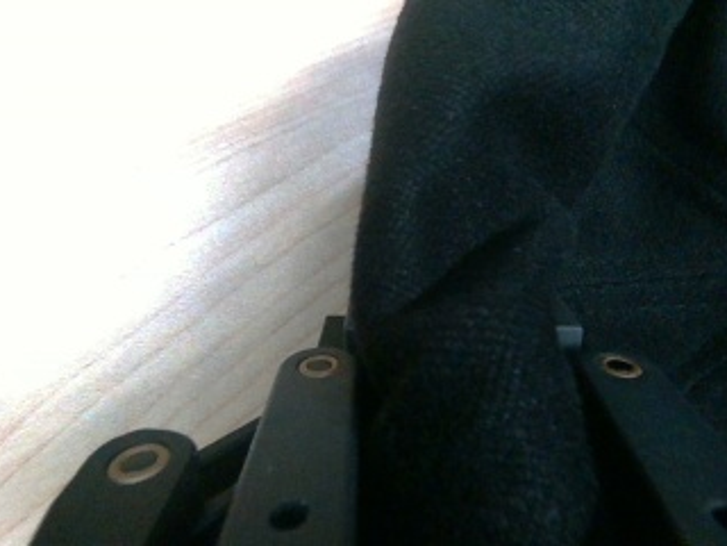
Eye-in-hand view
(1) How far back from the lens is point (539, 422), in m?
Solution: 0.060 m or so.
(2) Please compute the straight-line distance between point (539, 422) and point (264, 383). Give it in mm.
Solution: Roughly 68 mm.
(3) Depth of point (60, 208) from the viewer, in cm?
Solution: About 11.2 cm.
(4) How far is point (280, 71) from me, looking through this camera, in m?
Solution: About 0.128 m.
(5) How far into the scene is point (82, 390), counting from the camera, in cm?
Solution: 10.5 cm, roughly.
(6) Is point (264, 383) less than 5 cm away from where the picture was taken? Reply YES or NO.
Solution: NO
